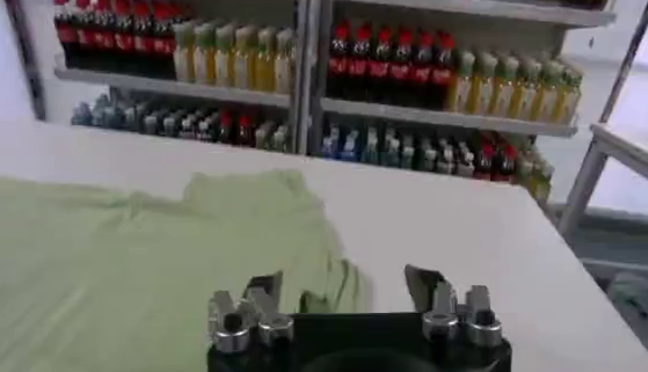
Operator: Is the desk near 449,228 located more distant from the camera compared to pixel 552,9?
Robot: no
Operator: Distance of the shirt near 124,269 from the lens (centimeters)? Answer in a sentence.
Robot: Along the camera's viewing axis, the shirt near 124,269 is 38.8cm out.
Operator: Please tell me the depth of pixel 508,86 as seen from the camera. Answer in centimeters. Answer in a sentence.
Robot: Measured from the camera, pixel 508,86 is 127.2cm away.
